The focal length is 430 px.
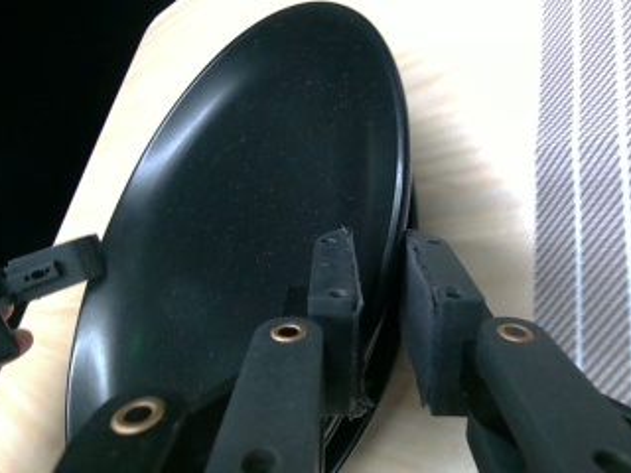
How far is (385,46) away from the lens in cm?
14.5

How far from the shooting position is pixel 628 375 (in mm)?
104

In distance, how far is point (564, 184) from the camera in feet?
0.433

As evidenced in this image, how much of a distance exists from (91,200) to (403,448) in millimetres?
412

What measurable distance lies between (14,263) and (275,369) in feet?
0.720

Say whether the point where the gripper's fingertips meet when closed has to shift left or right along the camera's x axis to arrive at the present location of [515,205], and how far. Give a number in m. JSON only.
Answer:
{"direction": "right", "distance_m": 0.052}

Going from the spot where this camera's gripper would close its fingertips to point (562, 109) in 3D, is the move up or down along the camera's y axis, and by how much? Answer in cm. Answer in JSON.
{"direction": "up", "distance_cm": 5.0}

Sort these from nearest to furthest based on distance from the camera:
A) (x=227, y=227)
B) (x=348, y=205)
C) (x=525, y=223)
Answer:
(x=525, y=223) < (x=348, y=205) < (x=227, y=227)

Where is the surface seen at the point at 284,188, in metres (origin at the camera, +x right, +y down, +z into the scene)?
(-0.013, -0.022, 0.192)

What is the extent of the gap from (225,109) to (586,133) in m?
0.175

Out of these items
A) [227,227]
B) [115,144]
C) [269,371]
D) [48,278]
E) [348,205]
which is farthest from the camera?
[115,144]

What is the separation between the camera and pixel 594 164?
12.8 centimetres

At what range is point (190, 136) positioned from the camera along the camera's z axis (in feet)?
0.817

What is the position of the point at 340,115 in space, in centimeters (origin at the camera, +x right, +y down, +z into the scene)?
(1.0, -4.9, 17.4)

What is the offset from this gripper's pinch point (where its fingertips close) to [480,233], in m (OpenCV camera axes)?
(0.042, -0.007, 0.034)

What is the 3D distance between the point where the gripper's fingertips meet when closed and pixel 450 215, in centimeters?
5.9

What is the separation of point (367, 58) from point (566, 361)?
0.131 m

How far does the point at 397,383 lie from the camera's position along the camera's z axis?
0.482 ft

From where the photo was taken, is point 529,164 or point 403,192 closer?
point 403,192

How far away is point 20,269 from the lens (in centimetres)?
22.7

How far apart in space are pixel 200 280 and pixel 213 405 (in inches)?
5.82

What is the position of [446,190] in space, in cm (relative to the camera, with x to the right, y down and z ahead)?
(5.1, -1.8, 16.2)

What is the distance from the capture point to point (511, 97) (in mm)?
158

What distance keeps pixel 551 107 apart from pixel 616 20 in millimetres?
36

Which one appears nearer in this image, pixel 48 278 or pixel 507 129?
pixel 507 129

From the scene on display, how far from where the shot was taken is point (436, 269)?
81 millimetres

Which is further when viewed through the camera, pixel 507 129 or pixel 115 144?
pixel 115 144
